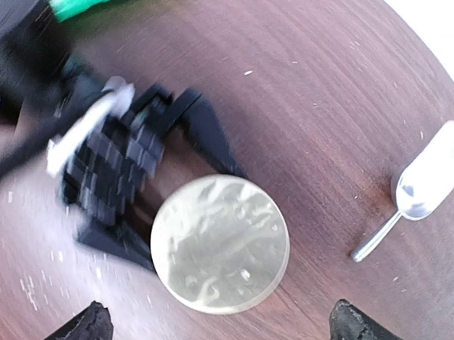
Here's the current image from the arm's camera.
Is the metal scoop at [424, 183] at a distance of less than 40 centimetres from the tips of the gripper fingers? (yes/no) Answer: yes
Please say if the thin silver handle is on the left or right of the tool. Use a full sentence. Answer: Aligning the TCP with the thin silver handle requires a shift to the right.
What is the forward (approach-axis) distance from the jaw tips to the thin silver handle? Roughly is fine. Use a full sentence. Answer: In the pointing direction, the distance still to close between the jaws and the thin silver handle is 10 centimetres.
